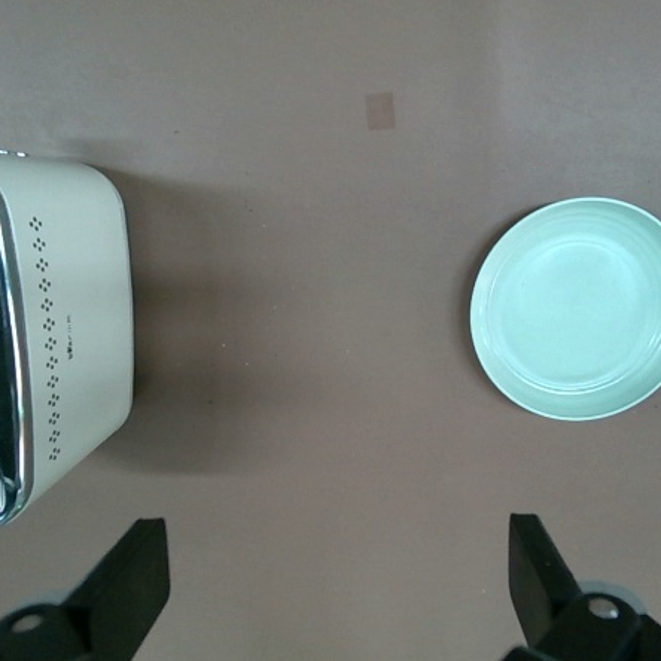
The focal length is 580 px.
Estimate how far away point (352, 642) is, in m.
0.59
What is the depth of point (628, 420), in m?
0.54
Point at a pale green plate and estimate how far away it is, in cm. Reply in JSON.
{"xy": [584, 308], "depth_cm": 51.7}
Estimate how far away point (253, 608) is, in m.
0.58
